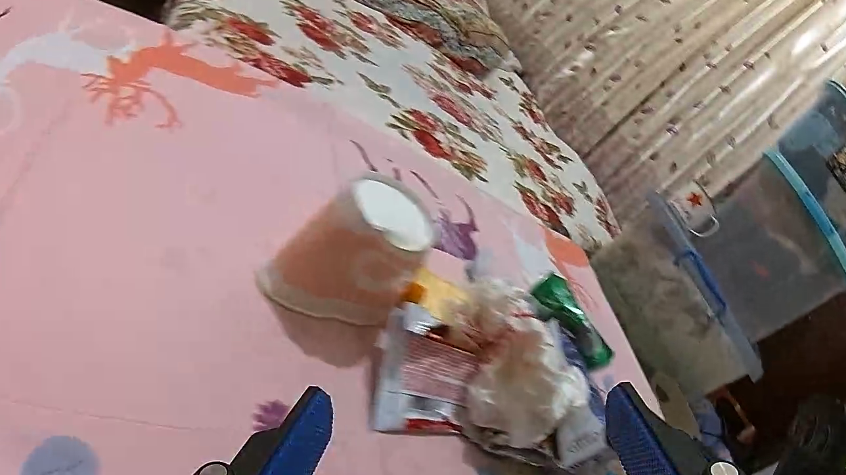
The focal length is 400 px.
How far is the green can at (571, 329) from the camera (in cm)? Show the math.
True span ~ 10.0 cm
Endpoints: (539, 280), (598, 369)
Span in the image = sqrt((598 - 539)**2 + (369 - 280)**2) = 107 px
Distance from the camera = focal length * true span / span in the image = 400 * 10.0 / 107 = 37.4 cm
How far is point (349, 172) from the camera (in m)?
0.360
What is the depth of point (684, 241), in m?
0.741
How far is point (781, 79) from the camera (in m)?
1.026
